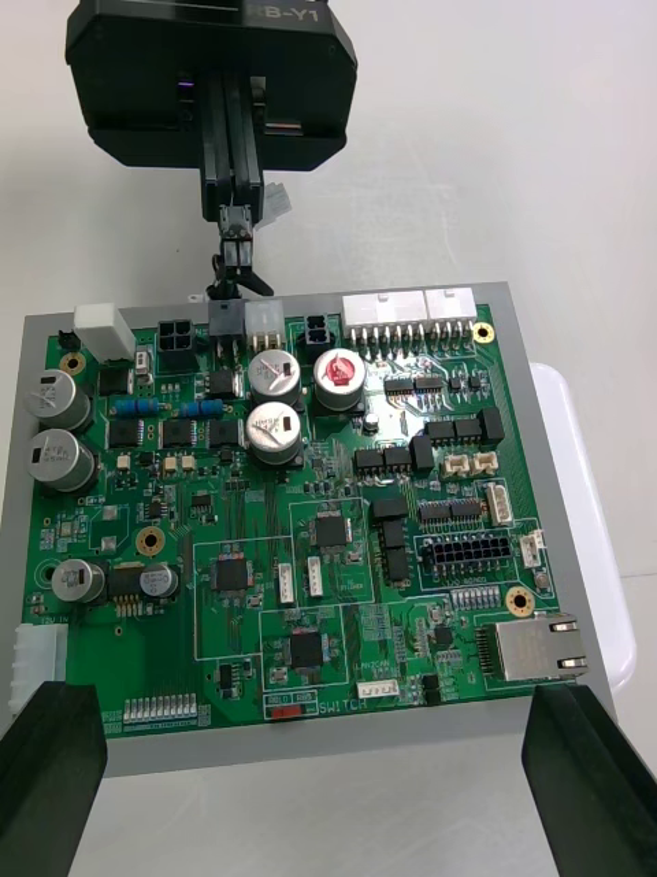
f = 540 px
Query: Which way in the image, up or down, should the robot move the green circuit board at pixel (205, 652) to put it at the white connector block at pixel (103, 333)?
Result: up
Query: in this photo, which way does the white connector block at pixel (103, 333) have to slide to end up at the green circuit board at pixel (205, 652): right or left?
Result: right
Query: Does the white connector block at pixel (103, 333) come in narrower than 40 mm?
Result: yes
